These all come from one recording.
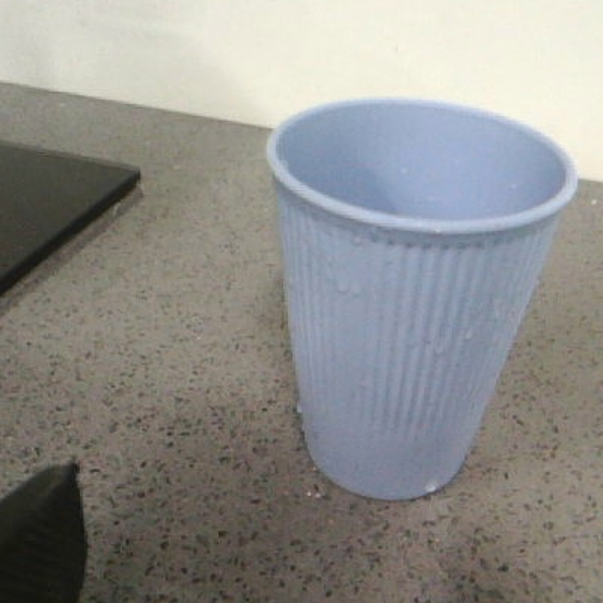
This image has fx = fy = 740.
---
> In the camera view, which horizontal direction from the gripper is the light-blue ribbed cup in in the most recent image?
Right.
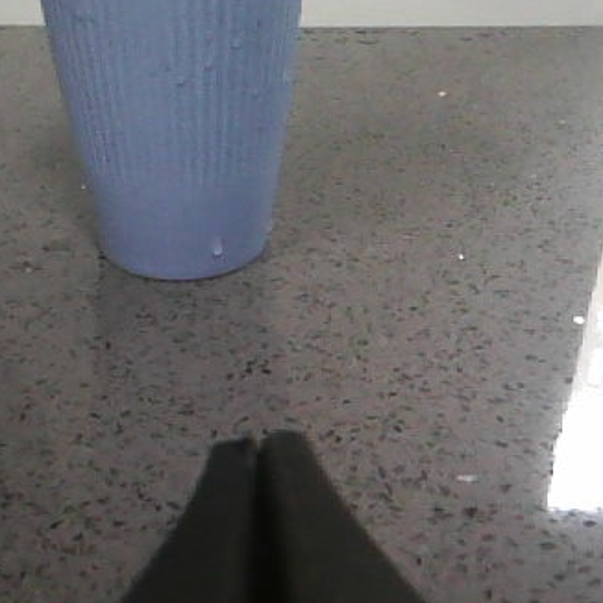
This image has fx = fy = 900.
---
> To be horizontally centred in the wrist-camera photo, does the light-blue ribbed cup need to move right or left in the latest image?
Right.
